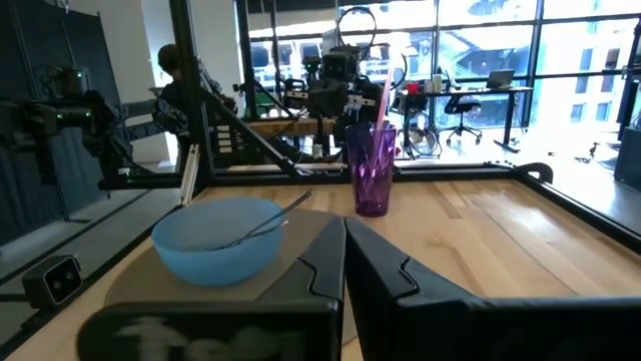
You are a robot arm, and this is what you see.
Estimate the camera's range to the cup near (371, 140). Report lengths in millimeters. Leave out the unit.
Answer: 539
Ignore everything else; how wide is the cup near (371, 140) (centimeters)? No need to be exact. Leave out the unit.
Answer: 7
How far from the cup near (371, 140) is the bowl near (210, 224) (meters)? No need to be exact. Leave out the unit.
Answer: 0.29
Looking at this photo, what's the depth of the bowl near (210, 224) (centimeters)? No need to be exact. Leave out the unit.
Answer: 50
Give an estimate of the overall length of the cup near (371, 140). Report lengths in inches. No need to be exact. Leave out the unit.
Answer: 6
